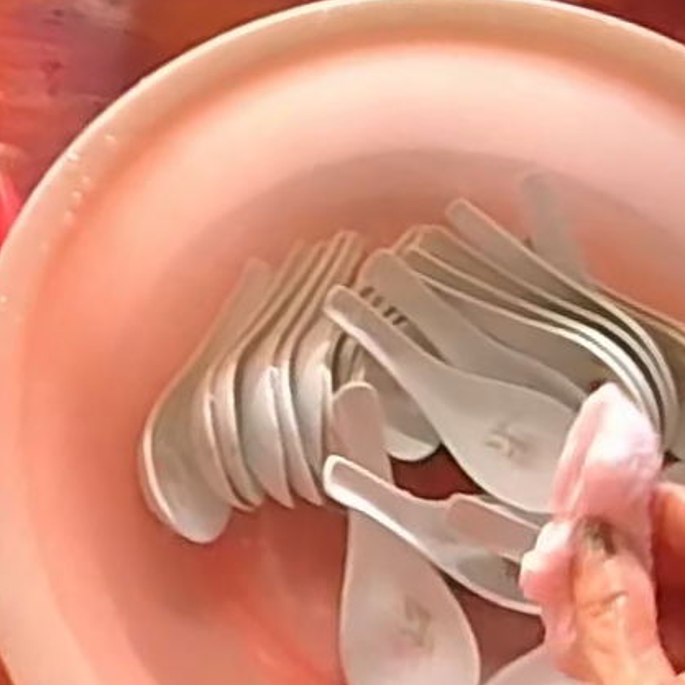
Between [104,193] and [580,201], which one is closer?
[104,193]

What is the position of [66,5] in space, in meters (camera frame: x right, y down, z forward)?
(-0.143, -0.174, 0.578)

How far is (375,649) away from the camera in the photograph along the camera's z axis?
431mm

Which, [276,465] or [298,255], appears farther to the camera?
[298,255]

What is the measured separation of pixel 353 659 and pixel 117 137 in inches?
8.19

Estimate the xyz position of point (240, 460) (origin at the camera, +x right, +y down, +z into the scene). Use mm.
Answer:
(-38, 43, 434)

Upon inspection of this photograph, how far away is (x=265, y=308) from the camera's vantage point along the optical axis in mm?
487

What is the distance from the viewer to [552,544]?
33.7 centimetres

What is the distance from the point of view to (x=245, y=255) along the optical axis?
485mm

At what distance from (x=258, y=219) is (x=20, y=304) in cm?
12.7

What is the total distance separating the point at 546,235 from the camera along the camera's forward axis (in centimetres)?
48.9

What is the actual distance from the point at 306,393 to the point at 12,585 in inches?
5.32

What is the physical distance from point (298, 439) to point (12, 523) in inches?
4.48

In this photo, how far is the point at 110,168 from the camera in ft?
1.367

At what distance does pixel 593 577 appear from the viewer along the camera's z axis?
320 millimetres

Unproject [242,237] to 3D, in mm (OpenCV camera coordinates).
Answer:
(-42, -45, 482)

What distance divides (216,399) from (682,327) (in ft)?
0.612

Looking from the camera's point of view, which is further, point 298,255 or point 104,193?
point 298,255

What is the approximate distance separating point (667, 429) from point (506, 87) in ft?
0.501

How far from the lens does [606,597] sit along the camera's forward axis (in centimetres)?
31.1

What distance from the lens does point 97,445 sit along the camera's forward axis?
435 mm
